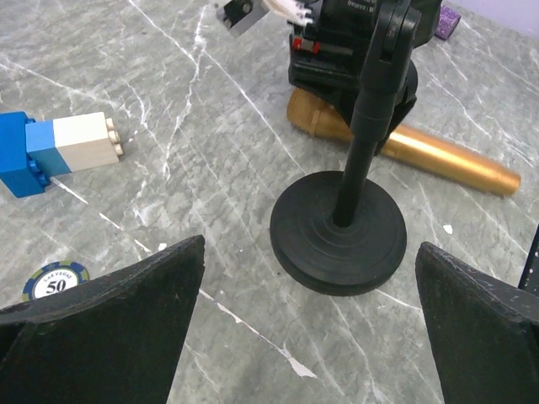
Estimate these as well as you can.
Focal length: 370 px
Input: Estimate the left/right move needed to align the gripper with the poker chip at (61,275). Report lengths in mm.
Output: 183 millimeters to the left.
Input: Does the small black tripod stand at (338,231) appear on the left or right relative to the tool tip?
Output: Right.
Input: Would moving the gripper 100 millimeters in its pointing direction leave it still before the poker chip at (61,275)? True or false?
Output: False.
